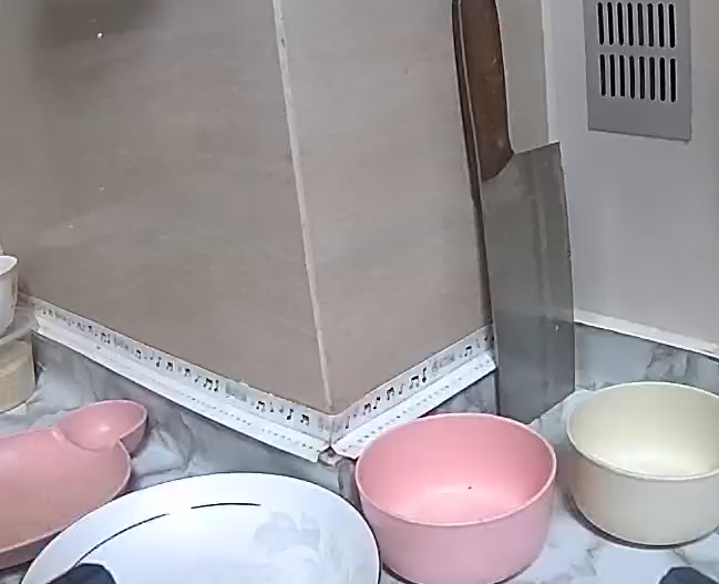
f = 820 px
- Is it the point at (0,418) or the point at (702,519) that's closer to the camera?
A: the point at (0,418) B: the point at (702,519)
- B: the point at (702,519)
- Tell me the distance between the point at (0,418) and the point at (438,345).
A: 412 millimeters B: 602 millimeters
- A: 412 millimeters
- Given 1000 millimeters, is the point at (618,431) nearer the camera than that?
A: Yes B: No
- A: Yes
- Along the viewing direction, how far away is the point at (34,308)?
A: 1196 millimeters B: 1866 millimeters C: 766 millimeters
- C: 766 millimeters
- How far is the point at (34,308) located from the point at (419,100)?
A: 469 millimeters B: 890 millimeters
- A: 469 millimeters
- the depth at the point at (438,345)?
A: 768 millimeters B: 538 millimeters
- B: 538 millimeters
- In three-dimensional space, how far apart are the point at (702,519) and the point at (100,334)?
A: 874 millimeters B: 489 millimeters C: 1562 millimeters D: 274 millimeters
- B: 489 millimeters
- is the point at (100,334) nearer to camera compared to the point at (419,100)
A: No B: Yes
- A: No
